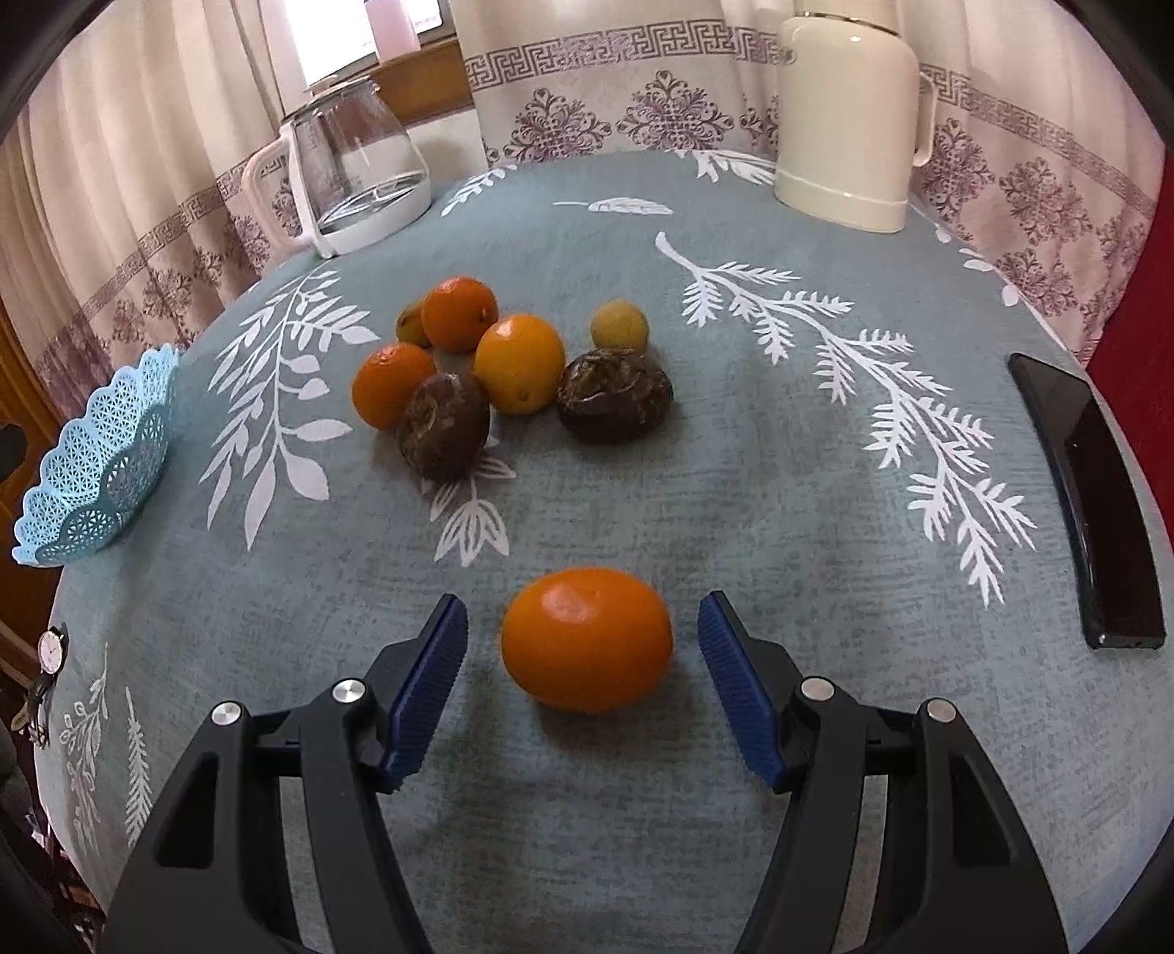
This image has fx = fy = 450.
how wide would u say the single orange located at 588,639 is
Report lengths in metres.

0.041 metres.

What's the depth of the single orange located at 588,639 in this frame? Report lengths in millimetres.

93 millimetres.

